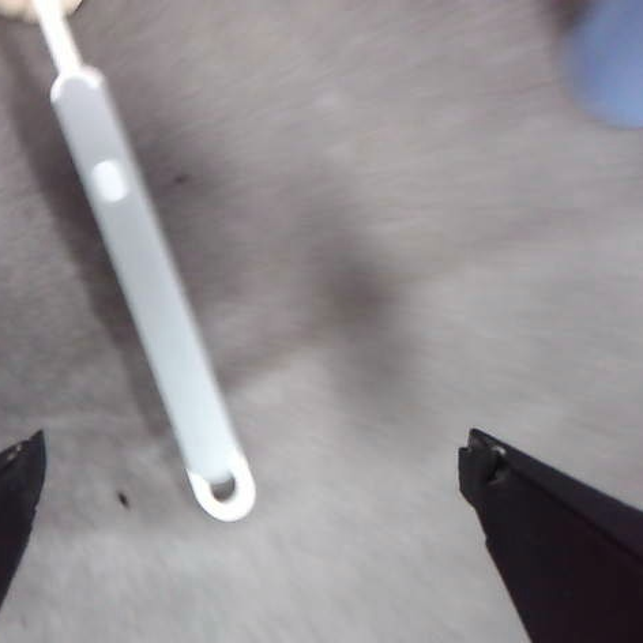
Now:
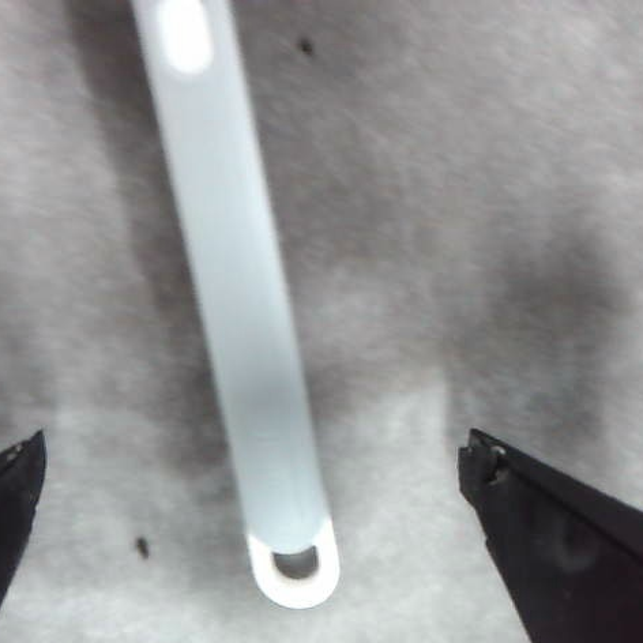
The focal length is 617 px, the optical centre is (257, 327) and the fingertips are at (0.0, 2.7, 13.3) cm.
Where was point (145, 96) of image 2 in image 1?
[90, 218]
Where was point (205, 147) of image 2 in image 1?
[131, 241]
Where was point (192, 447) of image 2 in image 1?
[147, 429]
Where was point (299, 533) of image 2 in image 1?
[220, 464]
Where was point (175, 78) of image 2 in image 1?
[107, 206]
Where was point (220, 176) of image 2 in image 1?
[142, 256]
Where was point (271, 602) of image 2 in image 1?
[212, 518]
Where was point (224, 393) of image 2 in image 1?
[163, 387]
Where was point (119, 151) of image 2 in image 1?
[76, 252]
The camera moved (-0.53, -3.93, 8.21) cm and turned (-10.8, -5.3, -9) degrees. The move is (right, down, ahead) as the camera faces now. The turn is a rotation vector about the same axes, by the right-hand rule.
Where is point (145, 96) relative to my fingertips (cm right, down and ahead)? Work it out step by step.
Match in image 1: (90, 218)
Lens distortion: small
Corrected for the turn = (90, 218) rotated by (10.8, 5.3, 9) degrees = (171, 74)
Shift in x = 171 - 145 = 26 px
Pixels from centre = 171 - 257 = -86 px
Depth = (focal length * move right - pixels from centre * move ahead) / shift = (617 * (-0.53) - (-86) * 8.21) / 26 = (-327.01 - (-706.06)) / 26 = 379.05 / 26 = 14.6 cm
Right of the camera = (x - centre x) * depth / focal length = (145 - 257) * 14.6 / 617 = -2.7 cm
Down from the camera = (y - centre y) * depth / focal length = (96 - 327) * 14.6 / 617 = -5.5 cm
Offset = (right, down, depth) - fingertips = (-2.7, -5.5, 14.6) - (0.0, 2.7, 13.3) = (-2.7, -8.2, 1.3) cm
Between the fingers? no
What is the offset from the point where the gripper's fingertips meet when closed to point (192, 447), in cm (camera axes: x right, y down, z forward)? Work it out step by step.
Match in image 1: (147, 429)
Lens distortion: small
Corrected for the turn = (147, 429) rotated by (10.8, 5.3, 9) degrees = (201, 298)
Shift in y = 298 - 447 = -149 px
Pixels from centre = 298 - 327 = -29 px
Depth = (focal length * move down - pixels from centre * move ahead) / shift = (617 * (-3.93) - (-29) * 8.21) / (-149) = (-2424.81 - (-238.09)) / (-149) = -2186.72 / (-149) = 14.7 cm
Right of the camera = (x - centre x) * depth / focal length = (192 - 257) * 14.7 / 617 = -1.5 cm
Down from the camera = (y - centre y) * depth / focal length = (447 - 327) * 14.7 / 617 = 2.9 cm
Offset = (right, down, depth) - fingertips = (-1.5, 2.9, 14.7) - (0.0, 2.7, 13.3) = (-1.5, 0.2, 1.4) cm
Between the fingers? maybe
